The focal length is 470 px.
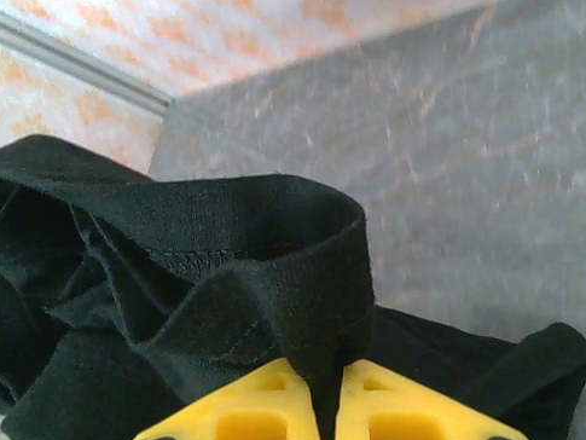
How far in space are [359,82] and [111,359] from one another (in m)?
0.339

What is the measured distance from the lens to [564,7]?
1.006ft

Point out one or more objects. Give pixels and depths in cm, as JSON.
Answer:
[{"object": "t-shirt", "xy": [241, 272], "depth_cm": 7.8}]

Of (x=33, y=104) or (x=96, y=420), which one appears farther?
(x=33, y=104)

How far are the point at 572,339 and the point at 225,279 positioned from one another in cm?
22.5

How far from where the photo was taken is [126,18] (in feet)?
1.908

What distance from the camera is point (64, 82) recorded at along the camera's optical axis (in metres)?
0.726

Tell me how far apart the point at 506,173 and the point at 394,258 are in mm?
103

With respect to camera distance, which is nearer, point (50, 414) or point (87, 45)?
point (50, 414)

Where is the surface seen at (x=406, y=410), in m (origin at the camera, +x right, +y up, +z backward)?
(0.017, -0.029, -0.070)

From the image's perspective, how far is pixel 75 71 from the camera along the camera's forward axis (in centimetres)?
71.9

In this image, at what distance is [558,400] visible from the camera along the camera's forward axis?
22.5 centimetres

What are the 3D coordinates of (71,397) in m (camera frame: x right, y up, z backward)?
(-0.086, -0.069, -0.193)

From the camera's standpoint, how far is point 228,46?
0.582 metres

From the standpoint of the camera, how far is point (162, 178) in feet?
2.326

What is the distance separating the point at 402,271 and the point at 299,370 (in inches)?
10.98

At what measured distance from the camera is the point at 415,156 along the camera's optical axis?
369 millimetres

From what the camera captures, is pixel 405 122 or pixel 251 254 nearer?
pixel 251 254
